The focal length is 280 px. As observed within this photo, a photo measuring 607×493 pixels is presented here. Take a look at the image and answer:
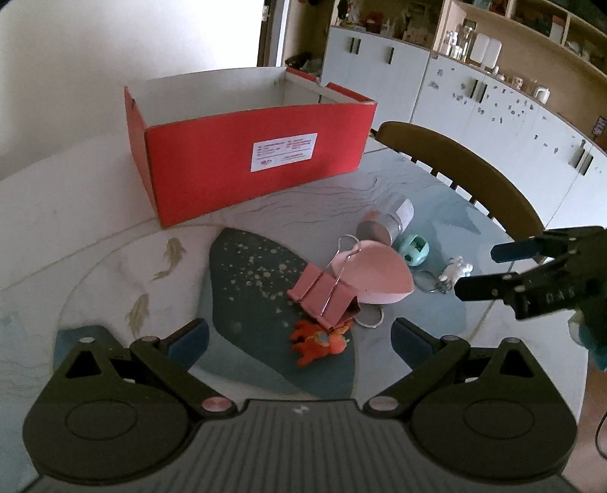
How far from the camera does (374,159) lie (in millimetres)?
418

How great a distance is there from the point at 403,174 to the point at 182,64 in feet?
3.239

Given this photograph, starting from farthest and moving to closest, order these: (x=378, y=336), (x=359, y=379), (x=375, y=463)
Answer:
(x=378, y=336), (x=359, y=379), (x=375, y=463)

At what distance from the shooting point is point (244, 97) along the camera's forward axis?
404 millimetres

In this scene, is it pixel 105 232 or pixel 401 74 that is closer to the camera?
pixel 105 232

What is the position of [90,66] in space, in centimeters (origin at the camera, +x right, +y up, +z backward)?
(-73.0, 64.5, -61.9)

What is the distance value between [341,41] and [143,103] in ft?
7.309

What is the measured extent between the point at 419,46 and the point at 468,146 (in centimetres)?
76.5

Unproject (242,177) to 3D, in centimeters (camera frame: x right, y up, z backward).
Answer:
(-5.7, 7.3, -27.1)

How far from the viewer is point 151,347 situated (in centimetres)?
8.0

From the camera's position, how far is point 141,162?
0.252 m

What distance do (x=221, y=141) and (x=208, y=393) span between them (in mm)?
213

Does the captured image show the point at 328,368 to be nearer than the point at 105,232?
Yes

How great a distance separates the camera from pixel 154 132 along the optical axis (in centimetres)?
18.1

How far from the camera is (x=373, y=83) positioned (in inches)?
72.18

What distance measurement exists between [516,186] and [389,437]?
190.0 cm

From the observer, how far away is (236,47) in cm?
94.9

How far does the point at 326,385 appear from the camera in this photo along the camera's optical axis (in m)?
0.175

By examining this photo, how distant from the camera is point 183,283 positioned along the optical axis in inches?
8.49

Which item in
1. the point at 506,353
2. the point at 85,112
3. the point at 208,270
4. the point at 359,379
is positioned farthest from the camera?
the point at 85,112

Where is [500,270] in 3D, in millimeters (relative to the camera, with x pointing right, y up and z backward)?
(245, -23, -283)

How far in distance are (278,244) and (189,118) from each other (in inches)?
10.55

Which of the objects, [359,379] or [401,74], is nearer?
[359,379]
